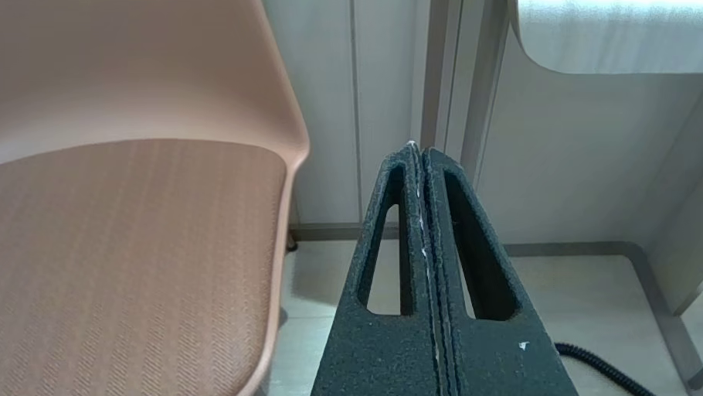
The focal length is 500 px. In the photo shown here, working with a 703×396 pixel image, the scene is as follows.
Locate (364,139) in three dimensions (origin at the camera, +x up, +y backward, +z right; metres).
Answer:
(0.106, -0.907, 0.021)

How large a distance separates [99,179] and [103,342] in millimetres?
201

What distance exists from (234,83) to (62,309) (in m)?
0.283

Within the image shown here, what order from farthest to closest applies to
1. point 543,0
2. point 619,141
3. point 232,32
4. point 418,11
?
point 619,141 > point 418,11 > point 232,32 > point 543,0

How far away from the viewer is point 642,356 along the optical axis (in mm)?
943

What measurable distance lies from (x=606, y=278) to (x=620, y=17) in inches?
35.68

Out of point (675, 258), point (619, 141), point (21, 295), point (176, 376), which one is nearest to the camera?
point (176, 376)

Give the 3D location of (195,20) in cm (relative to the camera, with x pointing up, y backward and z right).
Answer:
(18.3, -51.7, -16.1)

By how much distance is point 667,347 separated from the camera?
3.116 feet

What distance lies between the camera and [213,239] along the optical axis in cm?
48.1

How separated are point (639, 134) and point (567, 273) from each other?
35.1 cm

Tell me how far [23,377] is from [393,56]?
23.61 inches

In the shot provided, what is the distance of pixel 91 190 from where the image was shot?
535 millimetres

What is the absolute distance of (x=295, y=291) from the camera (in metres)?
1.025

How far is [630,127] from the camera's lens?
826 mm

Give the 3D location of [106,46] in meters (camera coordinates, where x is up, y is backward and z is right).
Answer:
(0.159, -0.531, -0.258)

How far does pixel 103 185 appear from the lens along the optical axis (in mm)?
540

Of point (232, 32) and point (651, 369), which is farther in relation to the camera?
point (651, 369)

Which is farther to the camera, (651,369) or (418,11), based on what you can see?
(651,369)

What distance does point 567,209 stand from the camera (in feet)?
3.277

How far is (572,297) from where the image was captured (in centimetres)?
102.6

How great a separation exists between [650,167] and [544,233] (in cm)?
25.1

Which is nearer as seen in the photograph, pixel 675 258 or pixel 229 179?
pixel 229 179
